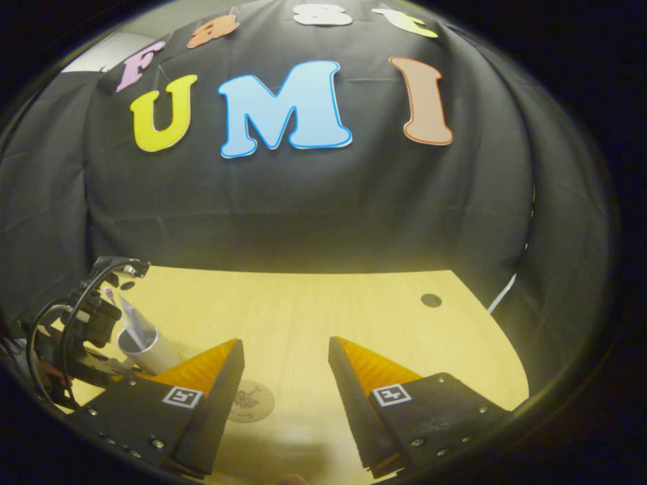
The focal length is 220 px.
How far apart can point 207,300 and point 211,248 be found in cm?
25.3

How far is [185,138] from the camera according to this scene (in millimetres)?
526

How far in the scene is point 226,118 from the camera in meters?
0.50

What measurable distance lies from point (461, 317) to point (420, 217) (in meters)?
0.31

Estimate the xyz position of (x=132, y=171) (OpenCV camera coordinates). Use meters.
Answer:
(-0.714, -0.329, 0.543)

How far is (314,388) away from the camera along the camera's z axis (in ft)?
0.88

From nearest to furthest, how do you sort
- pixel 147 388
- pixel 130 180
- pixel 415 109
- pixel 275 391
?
pixel 147 388
pixel 275 391
pixel 415 109
pixel 130 180

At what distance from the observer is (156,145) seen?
526 mm

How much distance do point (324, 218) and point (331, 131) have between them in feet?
0.85

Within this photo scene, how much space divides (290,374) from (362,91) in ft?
2.29

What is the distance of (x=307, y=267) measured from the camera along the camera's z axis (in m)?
0.64

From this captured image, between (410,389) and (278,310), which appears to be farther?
(278,310)

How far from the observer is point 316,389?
26.8 cm

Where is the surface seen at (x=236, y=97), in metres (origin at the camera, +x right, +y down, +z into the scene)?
(-0.232, -0.498, 0.466)

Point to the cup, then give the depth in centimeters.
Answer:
[149,352], 18.9 centimeters

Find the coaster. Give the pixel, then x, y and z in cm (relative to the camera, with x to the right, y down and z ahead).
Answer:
(250, 401), at (-9.9, 27.9, 23.4)

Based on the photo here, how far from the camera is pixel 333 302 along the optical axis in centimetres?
48.6

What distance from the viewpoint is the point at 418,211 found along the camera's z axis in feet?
1.76

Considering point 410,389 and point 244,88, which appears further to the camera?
point 244,88
